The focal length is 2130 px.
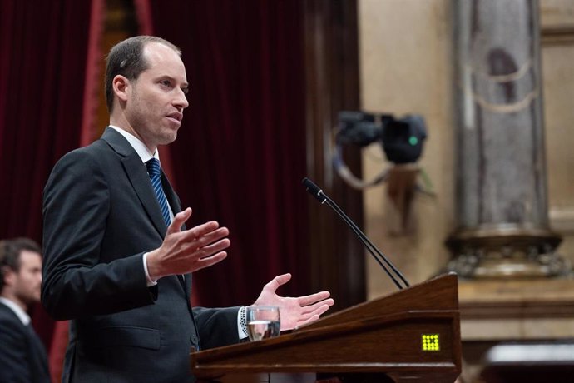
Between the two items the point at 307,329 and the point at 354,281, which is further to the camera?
the point at 354,281

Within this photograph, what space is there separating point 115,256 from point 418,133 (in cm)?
613

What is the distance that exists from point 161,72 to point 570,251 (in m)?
7.07

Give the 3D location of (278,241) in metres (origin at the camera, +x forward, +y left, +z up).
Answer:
(12.28, 0.05, -0.29)

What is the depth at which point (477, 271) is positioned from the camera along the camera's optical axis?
35.0 feet

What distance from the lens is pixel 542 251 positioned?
1087 centimetres

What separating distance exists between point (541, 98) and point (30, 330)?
2963 millimetres

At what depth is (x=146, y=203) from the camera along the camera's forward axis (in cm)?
467

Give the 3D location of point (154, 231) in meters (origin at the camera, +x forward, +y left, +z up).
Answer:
(4.64, 0.29, -0.09)

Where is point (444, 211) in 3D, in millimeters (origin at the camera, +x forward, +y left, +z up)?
(11656, -863, -107)

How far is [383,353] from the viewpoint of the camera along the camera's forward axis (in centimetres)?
405

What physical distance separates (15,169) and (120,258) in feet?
26.6

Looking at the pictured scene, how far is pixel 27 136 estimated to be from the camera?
12.6m

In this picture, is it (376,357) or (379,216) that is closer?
(376,357)

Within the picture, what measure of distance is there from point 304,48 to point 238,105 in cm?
51

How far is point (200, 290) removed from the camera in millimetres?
12305

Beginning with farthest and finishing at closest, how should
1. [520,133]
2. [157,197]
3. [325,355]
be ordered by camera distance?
1. [520,133]
2. [157,197]
3. [325,355]

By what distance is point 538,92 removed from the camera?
1092cm

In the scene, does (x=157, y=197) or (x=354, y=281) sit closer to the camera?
(x=157, y=197)

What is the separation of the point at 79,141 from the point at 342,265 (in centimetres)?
174

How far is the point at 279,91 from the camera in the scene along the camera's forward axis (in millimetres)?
12414

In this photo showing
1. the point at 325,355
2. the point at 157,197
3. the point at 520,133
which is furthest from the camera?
the point at 520,133

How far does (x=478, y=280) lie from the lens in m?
10.6
